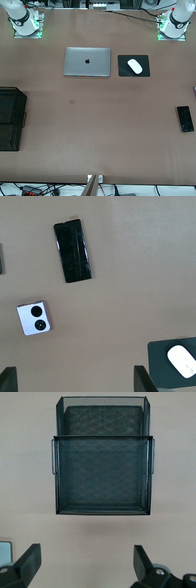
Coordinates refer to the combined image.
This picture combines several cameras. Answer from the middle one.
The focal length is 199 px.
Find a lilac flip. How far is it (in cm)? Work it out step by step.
Location: (34, 319)
Edges: (29, 304), (38, 333)
Apparent span = √((38 − 29)² + (333 − 304)²) = 30 px
Actual span ≈ 8.5 cm
Distance = focal length × actual span / apparent span = 199 × 8.5 / 30 = 56.4 cm
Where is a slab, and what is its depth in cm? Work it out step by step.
Location: (72, 251)
Edges: (66, 221), (79, 280)
Apparent span = √((79 − 66)² + (280 − 221)²) = 60 px
Actual span ≈ 15.6 cm
Distance = focal length × actual span / apparent span = 199 × 15.6 / 60 = 51.7 cm
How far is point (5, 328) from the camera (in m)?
0.564
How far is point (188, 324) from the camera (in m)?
0.567
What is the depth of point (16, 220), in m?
0.510
